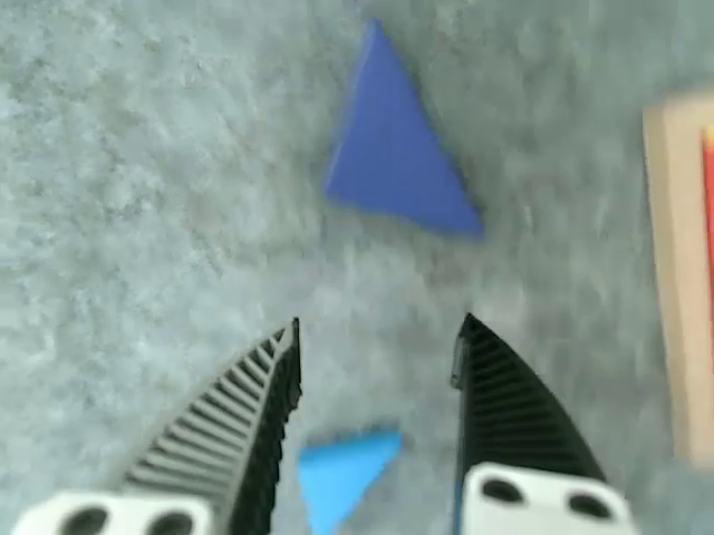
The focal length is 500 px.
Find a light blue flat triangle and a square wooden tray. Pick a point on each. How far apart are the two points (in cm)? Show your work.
Light blue flat triangle: at (341, 468), depth ≈ 16.1 cm
Square wooden tray: at (679, 279), depth ≈ 14.6 cm
Offset across the image ≈ 11.5 cm
Depth offset = 16.1 - 14.6 = 1.5 cm
Distance = √(offset across the image² + depth offset²) = √(11.5² + 1.5²) = 11.6 cm
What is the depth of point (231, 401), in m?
0.096
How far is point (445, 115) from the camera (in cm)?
14.0
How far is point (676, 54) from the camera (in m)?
0.138
